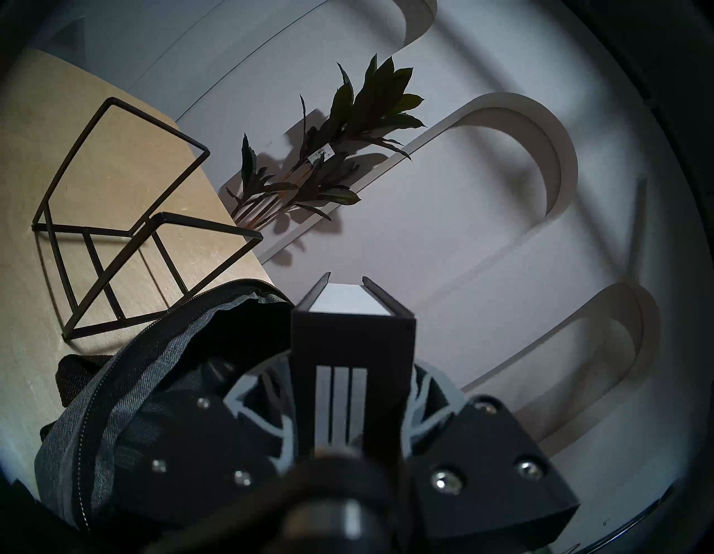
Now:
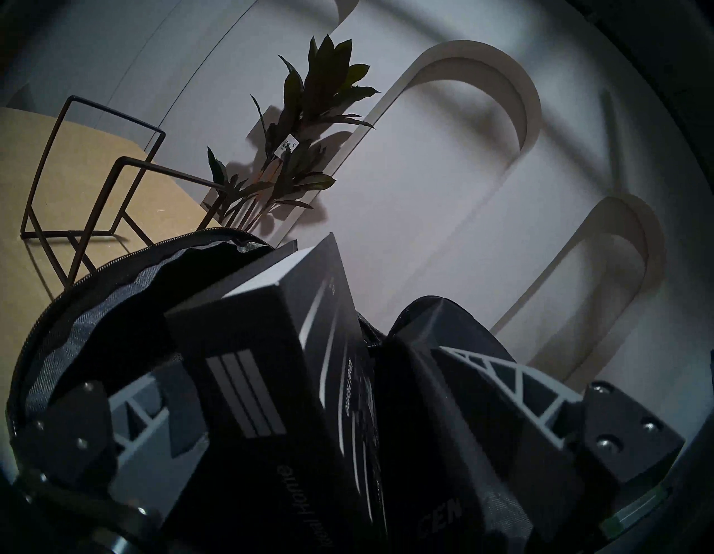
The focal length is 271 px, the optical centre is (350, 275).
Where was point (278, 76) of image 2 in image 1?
[331, 83]
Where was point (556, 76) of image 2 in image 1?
[600, 152]
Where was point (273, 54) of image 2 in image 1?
[332, 58]
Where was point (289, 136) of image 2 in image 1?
[327, 145]
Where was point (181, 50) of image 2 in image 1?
[243, 29]
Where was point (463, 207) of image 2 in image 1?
[476, 256]
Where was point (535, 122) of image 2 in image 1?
[568, 192]
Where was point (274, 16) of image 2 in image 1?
[341, 20]
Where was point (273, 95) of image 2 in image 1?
[321, 100]
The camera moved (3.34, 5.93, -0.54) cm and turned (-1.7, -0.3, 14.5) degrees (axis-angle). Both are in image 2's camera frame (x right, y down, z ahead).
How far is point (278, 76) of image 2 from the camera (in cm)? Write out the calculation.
In image 1: (331, 83)
Lens distortion: too large to triangulate
Estimated depth ≈ 159.7 cm
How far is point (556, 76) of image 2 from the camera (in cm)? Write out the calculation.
In image 1: (600, 152)
Lens distortion: too large to triangulate
Estimated depth ≈ 124.1 cm
